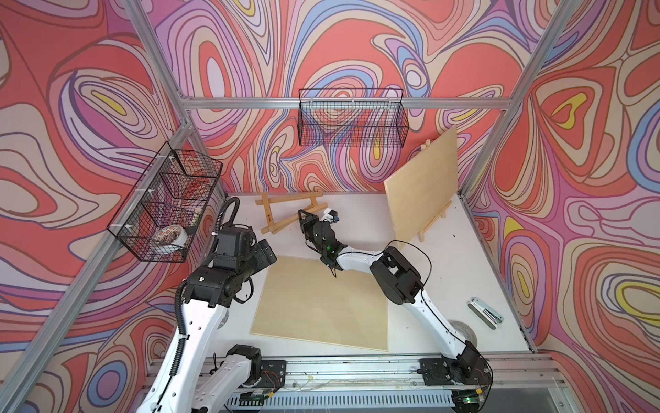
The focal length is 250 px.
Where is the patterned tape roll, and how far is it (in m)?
(177, 234), 0.728 m
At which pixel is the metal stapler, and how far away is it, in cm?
(485, 312), 84.1 cm
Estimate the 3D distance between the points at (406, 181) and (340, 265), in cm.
34.7
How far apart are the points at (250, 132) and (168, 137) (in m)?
0.288
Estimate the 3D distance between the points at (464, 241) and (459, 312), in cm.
31.5
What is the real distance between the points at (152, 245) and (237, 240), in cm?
36.6
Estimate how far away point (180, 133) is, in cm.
89.6
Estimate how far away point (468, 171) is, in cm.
118.4
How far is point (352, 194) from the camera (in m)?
1.263
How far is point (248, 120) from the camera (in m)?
0.983
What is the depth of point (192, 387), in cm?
40.4
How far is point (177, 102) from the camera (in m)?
0.881
